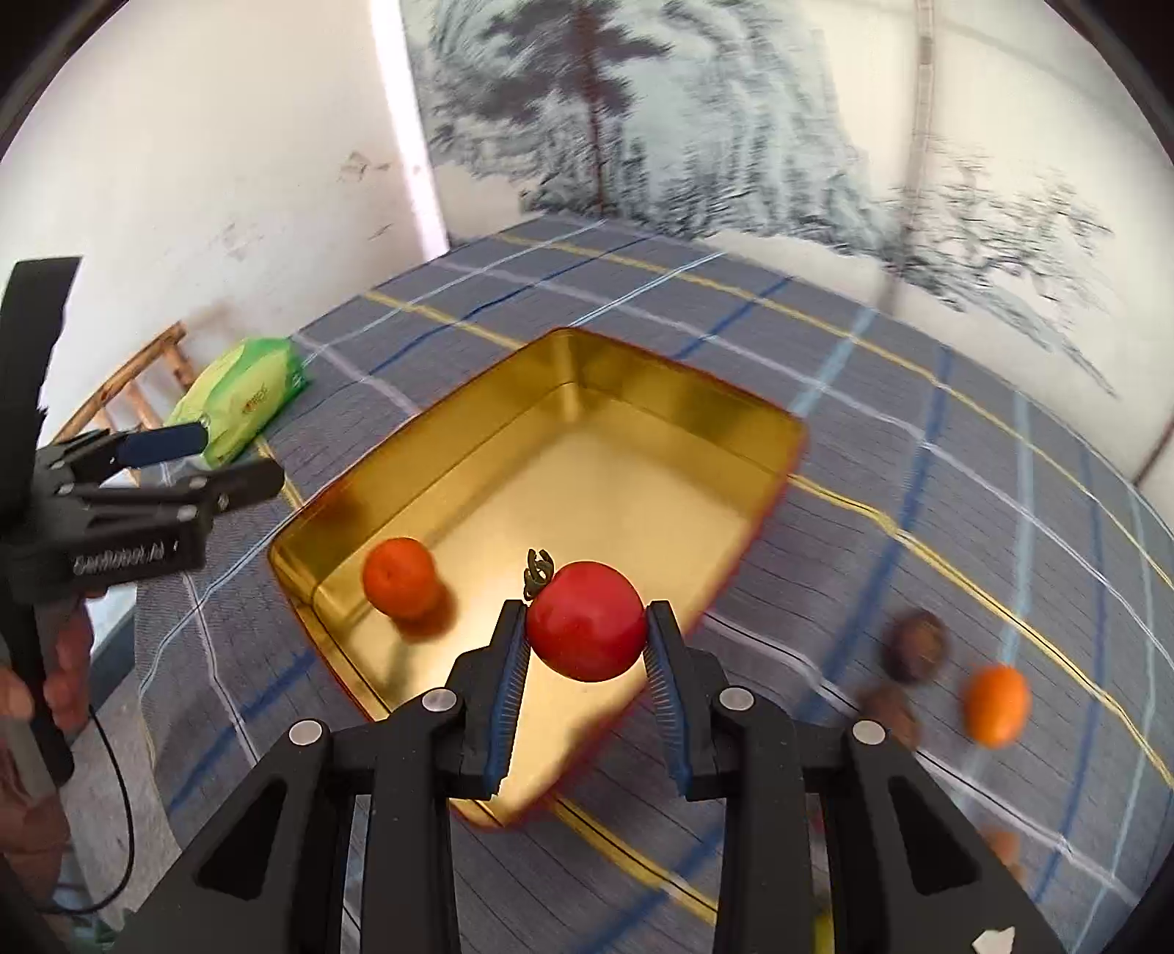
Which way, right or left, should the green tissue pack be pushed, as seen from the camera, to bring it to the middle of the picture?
Right.
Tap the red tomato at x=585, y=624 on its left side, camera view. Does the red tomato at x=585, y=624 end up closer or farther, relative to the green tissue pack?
Farther.
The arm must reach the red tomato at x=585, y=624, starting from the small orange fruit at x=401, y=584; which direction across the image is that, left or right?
Right.
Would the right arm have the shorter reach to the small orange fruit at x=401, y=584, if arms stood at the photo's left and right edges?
No.
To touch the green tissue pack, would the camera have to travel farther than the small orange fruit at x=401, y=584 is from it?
Yes.
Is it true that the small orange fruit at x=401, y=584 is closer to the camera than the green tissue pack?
Yes.
